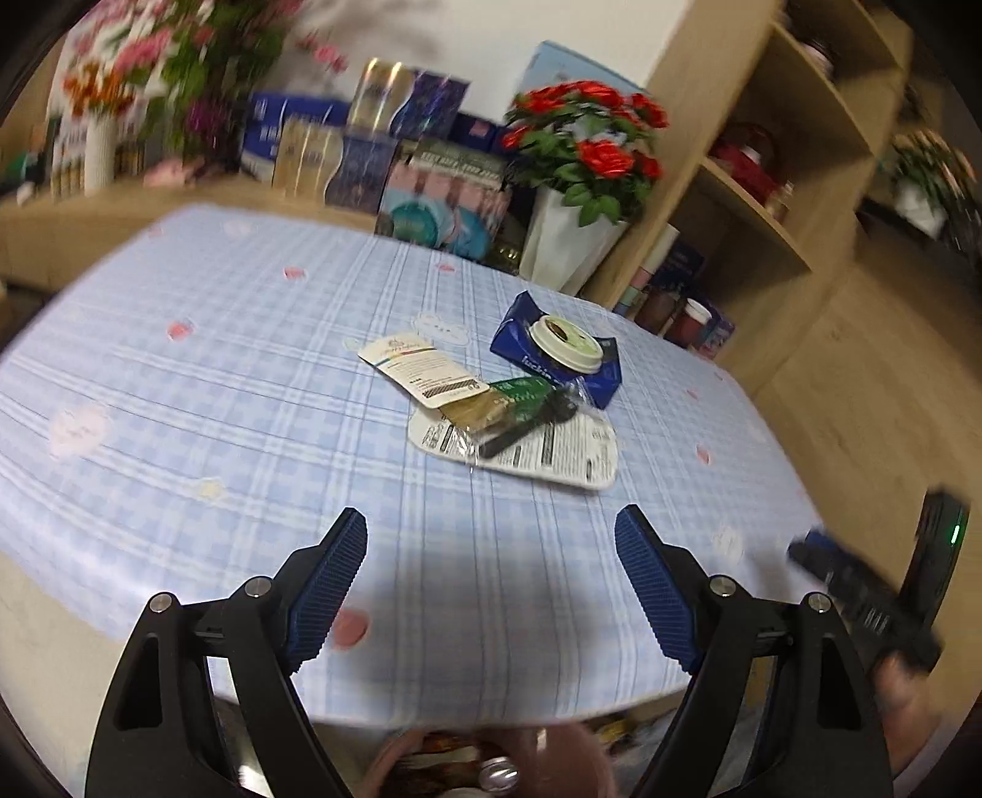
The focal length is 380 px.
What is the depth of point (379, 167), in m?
0.606
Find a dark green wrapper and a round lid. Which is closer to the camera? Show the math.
Dark green wrapper: at (510, 412), depth: about 30.7 cm
Round lid: at (559, 350), depth: about 39.2 cm
Comparison: 30.7 < 39.2
Answer: dark green wrapper
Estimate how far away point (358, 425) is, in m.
0.276
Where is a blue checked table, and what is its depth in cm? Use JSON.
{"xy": [185, 399], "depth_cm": 21.9}
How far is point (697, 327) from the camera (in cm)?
73.7
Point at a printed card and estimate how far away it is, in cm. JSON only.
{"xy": [424, 369], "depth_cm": 32.2}
